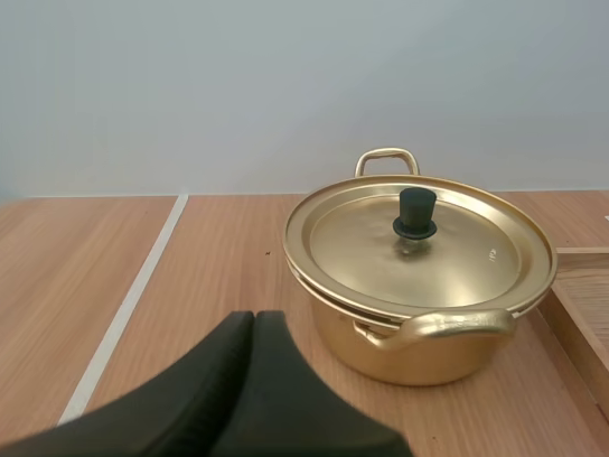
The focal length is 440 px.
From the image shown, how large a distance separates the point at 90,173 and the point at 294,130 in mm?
243

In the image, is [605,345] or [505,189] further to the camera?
[505,189]

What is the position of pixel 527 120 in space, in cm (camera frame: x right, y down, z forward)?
(23.3, -11.3, 45.3)

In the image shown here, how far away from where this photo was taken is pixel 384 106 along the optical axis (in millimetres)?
451

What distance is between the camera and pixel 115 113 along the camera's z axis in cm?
46.2

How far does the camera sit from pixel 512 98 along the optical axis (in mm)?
442

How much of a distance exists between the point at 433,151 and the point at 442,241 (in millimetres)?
225

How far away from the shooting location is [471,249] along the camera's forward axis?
0.888 feet

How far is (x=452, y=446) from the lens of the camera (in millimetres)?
240

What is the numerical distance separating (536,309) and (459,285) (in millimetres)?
136

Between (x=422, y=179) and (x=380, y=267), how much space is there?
116 mm

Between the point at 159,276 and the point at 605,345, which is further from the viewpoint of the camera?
the point at 159,276

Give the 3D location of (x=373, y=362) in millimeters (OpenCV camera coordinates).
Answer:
(42, 81, 263)

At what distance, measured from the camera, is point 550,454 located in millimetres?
234

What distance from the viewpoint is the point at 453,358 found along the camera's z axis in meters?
0.249

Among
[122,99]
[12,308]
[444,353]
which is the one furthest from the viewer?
[122,99]

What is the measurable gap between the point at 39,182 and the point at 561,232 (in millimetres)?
575

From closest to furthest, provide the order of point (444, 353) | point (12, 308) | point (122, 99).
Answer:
1. point (444, 353)
2. point (12, 308)
3. point (122, 99)

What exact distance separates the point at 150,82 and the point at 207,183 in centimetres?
12.4

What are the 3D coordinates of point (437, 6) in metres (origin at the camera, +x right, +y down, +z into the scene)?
(0.122, -0.205, 0.400)

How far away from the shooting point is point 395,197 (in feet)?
1.106

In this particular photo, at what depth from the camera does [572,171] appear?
18.86 inches

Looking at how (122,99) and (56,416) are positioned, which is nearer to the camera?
(56,416)
